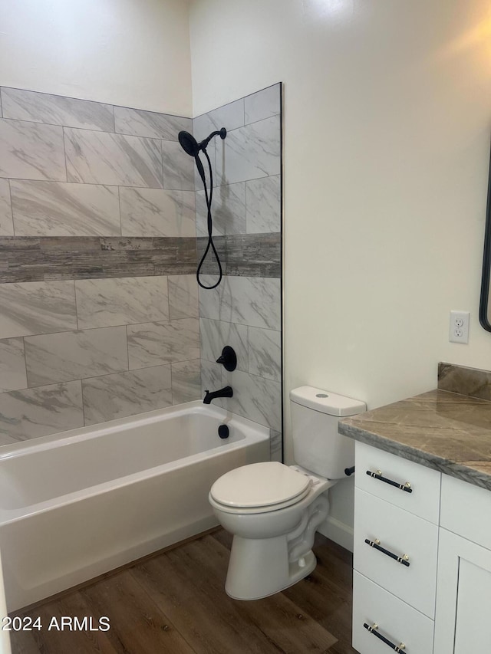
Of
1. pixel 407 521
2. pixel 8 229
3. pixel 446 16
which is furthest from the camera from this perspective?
pixel 8 229

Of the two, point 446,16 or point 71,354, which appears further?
point 71,354

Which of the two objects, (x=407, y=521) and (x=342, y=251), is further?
(x=342, y=251)

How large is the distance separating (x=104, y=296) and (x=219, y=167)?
3.26 ft

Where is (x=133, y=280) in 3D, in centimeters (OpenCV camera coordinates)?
(-65, -27, 284)

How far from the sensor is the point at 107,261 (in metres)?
2.73

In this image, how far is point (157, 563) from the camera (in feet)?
7.38

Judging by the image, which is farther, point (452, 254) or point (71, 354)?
point (71, 354)

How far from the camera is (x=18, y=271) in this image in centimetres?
245

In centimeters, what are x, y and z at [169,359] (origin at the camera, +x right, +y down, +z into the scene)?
(-47, 20, 304)

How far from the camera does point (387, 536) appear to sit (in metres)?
1.44

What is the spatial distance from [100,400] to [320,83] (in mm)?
1998

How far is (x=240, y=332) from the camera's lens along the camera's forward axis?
280cm

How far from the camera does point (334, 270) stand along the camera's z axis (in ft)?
7.18

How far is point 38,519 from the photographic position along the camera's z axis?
196 centimetres

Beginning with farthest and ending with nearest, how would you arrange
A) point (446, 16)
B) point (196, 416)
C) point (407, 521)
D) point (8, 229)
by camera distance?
1. point (196, 416)
2. point (8, 229)
3. point (446, 16)
4. point (407, 521)

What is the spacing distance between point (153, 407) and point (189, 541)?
2.84ft

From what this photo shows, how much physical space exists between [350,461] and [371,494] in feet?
2.18

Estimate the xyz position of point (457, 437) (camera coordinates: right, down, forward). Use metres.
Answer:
(0.60, 0.31, 1.36)

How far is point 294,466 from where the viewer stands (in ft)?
7.60

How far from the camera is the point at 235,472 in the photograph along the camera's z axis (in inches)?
84.1

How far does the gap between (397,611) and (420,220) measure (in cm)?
132

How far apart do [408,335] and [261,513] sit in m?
0.90
